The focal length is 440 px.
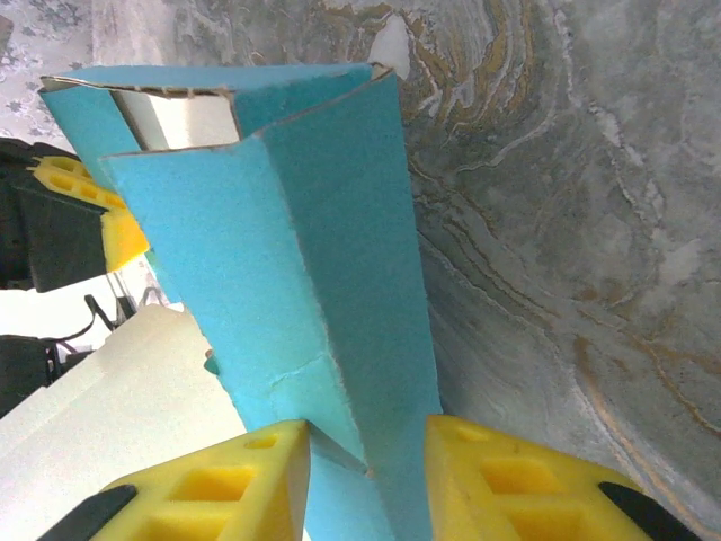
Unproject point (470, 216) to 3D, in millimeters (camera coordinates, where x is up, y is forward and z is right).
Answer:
(15, 125, 31)

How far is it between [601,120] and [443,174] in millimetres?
45

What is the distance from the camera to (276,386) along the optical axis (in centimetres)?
8.9

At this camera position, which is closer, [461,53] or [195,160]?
[195,160]

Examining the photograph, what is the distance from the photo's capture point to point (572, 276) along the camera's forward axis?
0.340 ft

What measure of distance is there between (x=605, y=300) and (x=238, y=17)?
219 mm

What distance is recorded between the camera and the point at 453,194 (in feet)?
0.422

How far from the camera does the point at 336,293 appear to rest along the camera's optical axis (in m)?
0.074

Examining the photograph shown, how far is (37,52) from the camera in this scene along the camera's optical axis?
51.2 cm

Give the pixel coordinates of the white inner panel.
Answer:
(101,395)

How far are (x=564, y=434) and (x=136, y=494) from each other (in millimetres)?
95

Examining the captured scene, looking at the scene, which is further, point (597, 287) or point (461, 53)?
point (461, 53)

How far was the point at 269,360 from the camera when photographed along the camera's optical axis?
0.279ft

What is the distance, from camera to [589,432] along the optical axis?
10.4 centimetres

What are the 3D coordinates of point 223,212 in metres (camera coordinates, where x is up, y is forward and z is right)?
(0.009, 0.067, -0.021)

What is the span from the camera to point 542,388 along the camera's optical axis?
4.42 inches

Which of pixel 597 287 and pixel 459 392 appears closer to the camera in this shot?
pixel 597 287

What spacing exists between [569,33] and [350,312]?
0.267 ft
